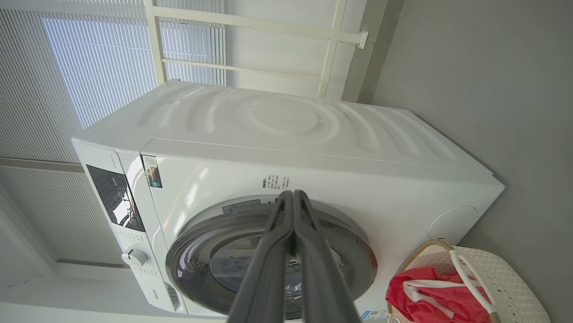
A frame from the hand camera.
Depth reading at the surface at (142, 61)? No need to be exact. ~1167mm
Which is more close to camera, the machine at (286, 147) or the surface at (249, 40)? The machine at (286, 147)
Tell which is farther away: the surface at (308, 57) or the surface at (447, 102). The surface at (308, 57)
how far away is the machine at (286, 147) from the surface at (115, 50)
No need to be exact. ~1295mm
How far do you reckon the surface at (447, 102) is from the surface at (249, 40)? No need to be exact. ~939mm
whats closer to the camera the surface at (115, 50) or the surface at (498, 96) The surface at (498, 96)
